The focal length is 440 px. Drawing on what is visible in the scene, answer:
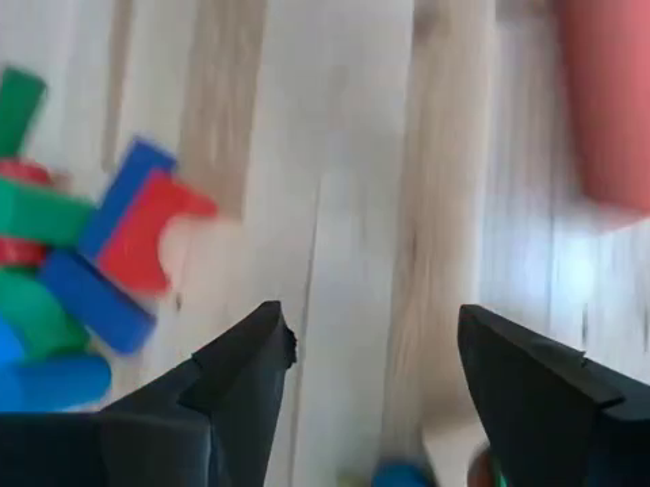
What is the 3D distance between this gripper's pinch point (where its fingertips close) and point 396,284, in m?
0.12

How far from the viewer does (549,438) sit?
69 mm

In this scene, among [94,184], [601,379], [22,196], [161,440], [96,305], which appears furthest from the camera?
[94,184]

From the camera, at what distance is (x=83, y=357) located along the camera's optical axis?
9.85 inches

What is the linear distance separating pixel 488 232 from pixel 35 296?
0.841ft

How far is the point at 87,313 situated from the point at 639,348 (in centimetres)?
28.6

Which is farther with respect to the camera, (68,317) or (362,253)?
(68,317)

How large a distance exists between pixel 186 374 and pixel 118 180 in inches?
8.59

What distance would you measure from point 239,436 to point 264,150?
7.95 inches

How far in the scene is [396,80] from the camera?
0.24 m

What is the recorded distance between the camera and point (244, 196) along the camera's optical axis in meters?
0.25

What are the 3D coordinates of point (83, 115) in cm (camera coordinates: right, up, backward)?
(-15.4, 8.2, -28.3)

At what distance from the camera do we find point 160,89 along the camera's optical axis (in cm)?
27.3

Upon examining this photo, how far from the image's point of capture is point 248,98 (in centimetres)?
25.9

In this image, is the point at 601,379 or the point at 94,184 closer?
the point at 601,379

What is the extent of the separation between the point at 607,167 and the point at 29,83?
337 mm

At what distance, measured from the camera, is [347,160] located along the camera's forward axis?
0.24 meters

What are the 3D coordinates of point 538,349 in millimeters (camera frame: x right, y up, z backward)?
(38, -19, -77)

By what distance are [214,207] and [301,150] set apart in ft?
0.19

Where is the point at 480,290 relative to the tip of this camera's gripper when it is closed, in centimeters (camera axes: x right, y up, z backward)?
(6.5, -0.5, -11.1)

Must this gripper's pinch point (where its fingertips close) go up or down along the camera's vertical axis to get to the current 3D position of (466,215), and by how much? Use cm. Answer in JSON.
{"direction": "up", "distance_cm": 3.3}

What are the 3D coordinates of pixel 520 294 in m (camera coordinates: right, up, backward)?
(0.097, -0.025, -0.216)

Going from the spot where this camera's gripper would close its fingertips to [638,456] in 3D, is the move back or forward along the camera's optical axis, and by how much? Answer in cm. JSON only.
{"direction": "back", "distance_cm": 5.7}

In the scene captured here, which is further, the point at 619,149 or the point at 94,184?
the point at 94,184

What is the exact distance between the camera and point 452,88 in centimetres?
23.3

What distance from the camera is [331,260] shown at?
0.782 ft

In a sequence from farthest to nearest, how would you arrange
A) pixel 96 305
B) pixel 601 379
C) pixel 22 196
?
pixel 96 305, pixel 22 196, pixel 601 379
